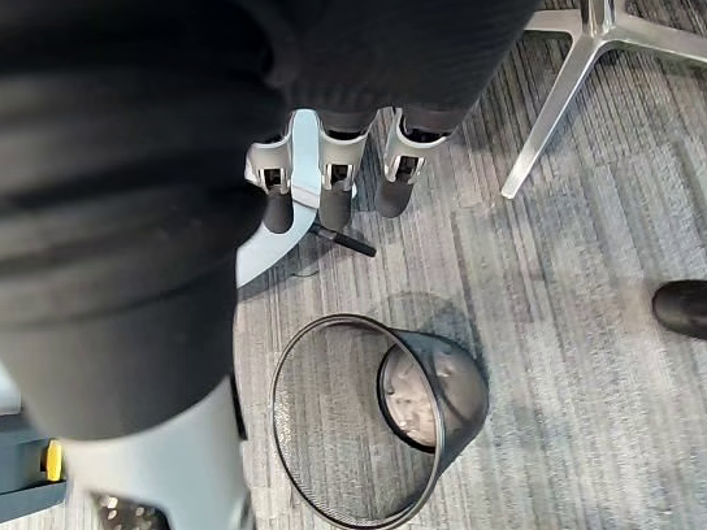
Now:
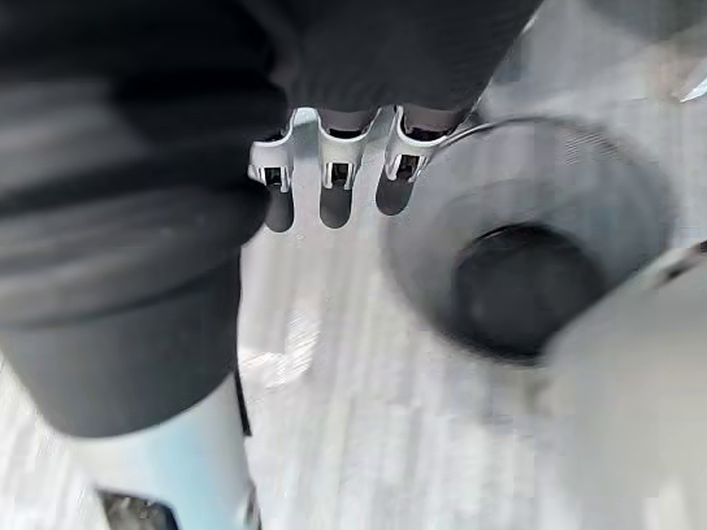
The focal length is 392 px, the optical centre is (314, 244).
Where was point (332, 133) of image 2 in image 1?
on the gripper
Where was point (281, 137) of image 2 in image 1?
on the gripper
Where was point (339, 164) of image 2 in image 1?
on the gripper
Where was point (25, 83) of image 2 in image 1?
on the gripper
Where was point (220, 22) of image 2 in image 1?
on the gripper
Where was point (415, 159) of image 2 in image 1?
on the gripper
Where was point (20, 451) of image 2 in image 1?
out of view
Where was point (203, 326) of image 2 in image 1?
on the gripper
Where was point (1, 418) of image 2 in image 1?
out of view
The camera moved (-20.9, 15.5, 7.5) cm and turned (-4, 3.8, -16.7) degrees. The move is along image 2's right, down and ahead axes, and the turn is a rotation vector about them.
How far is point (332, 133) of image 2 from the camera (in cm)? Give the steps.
Same point in image 1: it moves with the camera, so can't triangulate
Estimated depth ≈ 12.5 cm
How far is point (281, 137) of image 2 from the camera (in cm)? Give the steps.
Same point in image 1: it moves with the camera, so can't triangulate
Estimated depth ≈ 12.3 cm
